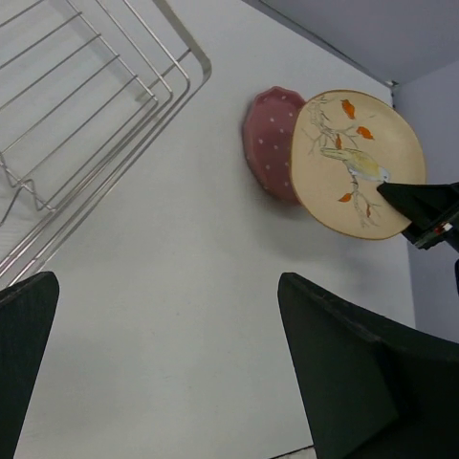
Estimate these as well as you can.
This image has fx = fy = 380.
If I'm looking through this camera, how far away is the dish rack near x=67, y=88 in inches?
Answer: 16.1
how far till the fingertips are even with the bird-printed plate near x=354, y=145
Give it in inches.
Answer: 12.8
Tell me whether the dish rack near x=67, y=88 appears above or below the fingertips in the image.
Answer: above
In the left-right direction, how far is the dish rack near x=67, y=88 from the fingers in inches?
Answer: left: 4.8
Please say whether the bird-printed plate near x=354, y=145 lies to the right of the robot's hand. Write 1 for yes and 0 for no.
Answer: 1
